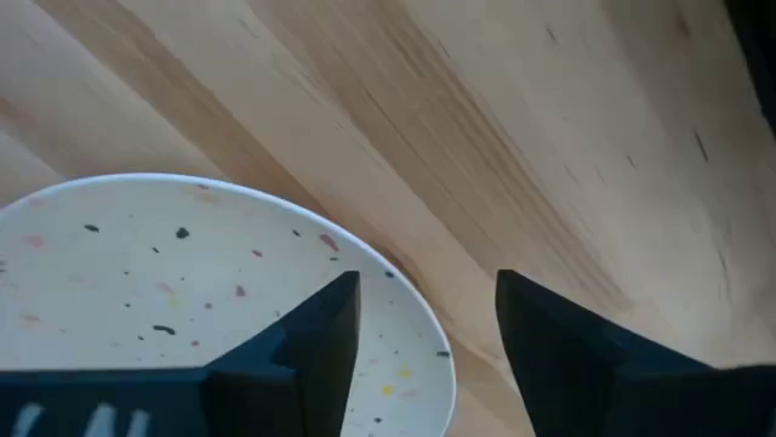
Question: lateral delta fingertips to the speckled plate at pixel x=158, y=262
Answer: It comes to 9.0 cm to the left.

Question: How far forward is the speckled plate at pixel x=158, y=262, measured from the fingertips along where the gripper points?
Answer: Approximately 2.3 cm.

